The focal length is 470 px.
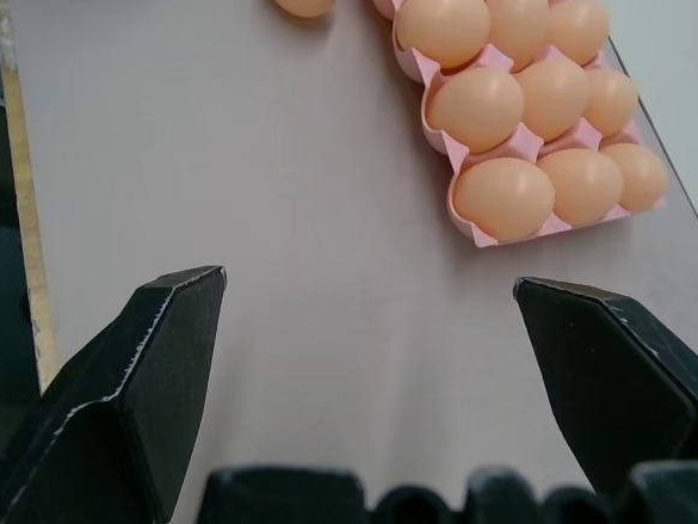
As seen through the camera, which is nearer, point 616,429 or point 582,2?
point 616,429

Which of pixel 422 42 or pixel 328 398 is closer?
pixel 328 398

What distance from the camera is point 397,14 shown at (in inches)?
9.03

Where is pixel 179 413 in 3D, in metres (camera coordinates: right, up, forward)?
(-0.027, -0.024, 0.074)

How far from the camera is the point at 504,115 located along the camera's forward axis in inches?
8.57

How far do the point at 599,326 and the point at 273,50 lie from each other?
215mm

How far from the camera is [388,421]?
0.19m

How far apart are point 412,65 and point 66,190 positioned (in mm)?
167

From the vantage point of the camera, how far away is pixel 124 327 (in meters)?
0.07

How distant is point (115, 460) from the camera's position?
6.0 centimetres

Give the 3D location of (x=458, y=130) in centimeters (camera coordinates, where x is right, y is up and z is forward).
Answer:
(5.1, 6.2, 22.0)

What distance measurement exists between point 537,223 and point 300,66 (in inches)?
5.54

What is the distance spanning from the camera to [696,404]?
0.06m

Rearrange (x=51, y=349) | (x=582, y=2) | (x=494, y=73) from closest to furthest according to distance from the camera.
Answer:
(x=51, y=349), (x=494, y=73), (x=582, y=2)

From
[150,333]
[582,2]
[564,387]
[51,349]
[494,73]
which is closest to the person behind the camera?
[150,333]

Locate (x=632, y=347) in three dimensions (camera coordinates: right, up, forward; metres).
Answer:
(0.041, -0.012, 0.067)

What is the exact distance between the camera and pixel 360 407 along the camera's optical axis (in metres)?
0.19

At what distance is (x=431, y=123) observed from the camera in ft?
0.75

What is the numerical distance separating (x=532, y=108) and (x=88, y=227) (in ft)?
0.70

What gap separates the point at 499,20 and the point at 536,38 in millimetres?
23

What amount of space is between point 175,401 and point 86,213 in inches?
5.55

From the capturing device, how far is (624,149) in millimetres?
249

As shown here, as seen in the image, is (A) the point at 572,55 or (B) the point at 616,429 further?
(A) the point at 572,55
